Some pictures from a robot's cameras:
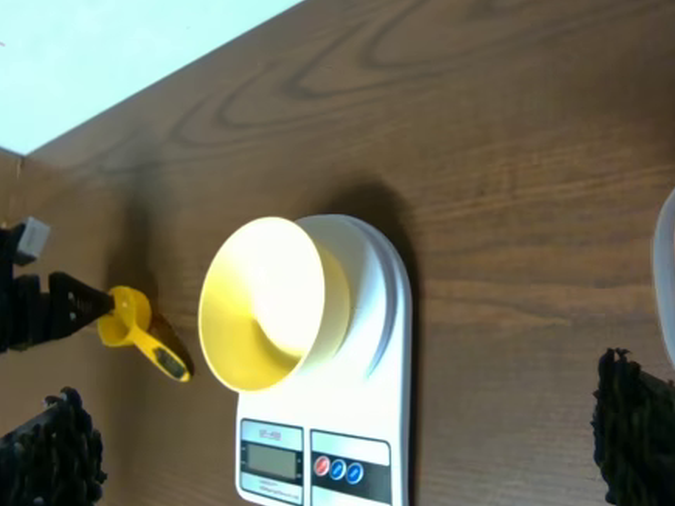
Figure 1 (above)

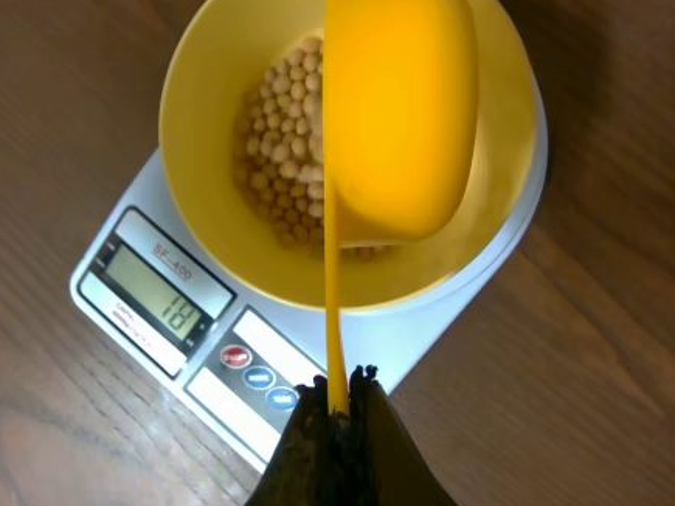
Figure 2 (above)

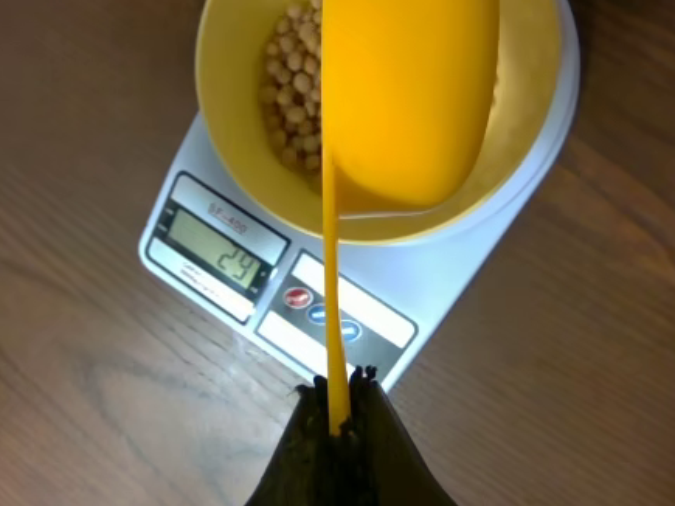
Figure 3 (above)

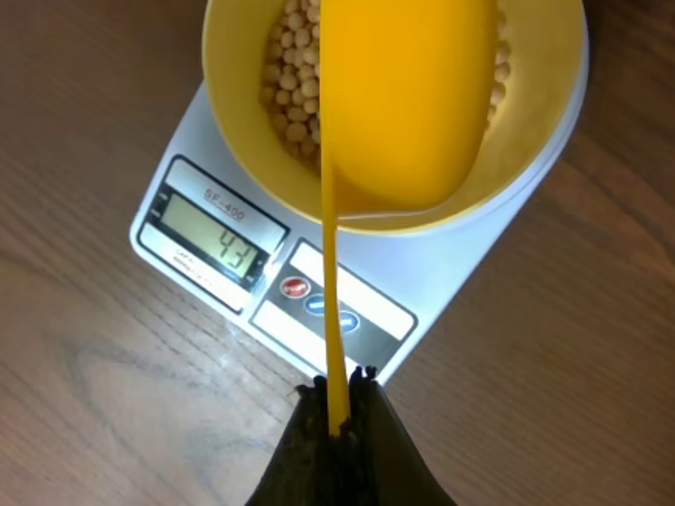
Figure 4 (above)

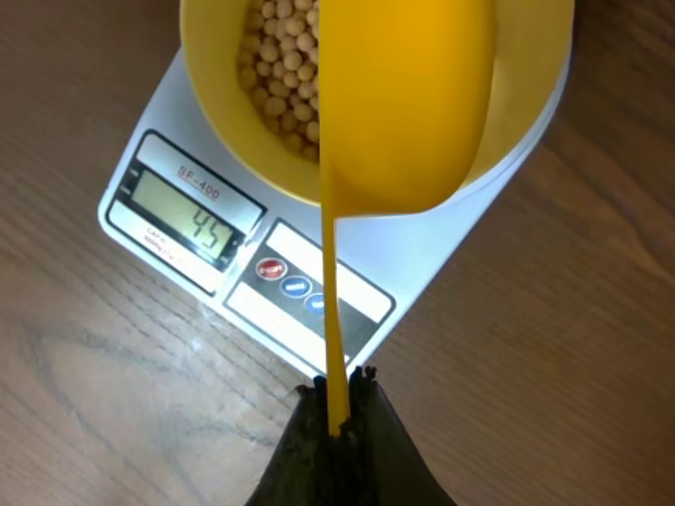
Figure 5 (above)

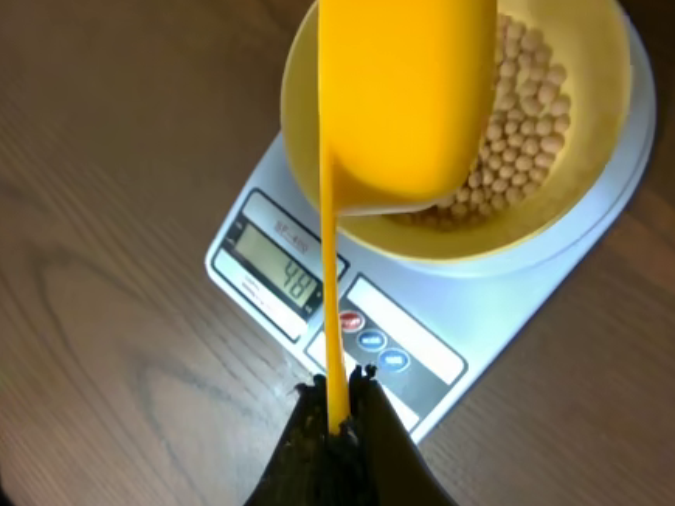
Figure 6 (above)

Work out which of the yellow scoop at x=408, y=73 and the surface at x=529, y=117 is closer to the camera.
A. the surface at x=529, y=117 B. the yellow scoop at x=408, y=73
B.
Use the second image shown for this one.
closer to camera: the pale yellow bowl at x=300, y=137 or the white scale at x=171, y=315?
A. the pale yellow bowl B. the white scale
A.
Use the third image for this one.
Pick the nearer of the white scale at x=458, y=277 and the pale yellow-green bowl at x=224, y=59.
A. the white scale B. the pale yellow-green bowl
B.
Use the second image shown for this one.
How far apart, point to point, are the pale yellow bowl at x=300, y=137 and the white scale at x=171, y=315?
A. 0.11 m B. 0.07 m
A.
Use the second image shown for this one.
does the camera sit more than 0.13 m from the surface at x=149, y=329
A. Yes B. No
A.
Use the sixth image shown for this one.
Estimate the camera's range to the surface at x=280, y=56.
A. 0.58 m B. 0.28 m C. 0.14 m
B.
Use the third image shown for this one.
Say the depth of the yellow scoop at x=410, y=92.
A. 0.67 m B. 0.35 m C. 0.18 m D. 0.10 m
D.
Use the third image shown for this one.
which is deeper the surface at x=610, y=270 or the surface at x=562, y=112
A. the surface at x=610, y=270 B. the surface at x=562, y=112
A.
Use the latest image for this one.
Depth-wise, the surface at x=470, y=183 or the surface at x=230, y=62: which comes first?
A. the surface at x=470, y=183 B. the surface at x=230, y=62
A.
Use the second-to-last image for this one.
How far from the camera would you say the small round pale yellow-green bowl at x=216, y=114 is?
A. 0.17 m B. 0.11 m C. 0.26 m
A.
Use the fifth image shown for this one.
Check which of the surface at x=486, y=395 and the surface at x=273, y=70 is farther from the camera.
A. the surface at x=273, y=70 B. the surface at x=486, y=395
B.
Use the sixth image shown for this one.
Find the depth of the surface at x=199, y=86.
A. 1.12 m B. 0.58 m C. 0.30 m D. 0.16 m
C.
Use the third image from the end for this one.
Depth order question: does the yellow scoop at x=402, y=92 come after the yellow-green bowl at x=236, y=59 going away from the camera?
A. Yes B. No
B.
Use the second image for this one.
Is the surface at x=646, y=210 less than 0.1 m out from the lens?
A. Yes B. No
B.
